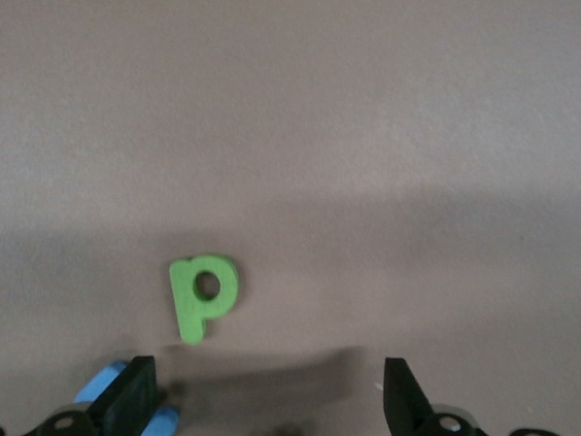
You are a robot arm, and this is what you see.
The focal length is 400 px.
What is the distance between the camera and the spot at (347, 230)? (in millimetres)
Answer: Maybe 161mm.
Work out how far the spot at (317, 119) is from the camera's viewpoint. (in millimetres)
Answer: The camera is 158mm from the spot at (317, 119).
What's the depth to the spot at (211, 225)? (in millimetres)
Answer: The camera is 156mm from the spot at (211, 225).
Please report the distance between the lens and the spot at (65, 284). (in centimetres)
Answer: Approximately 15.3cm.
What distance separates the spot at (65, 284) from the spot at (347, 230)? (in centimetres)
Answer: 11.2cm or so.
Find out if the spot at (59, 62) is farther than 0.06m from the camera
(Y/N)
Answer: Y
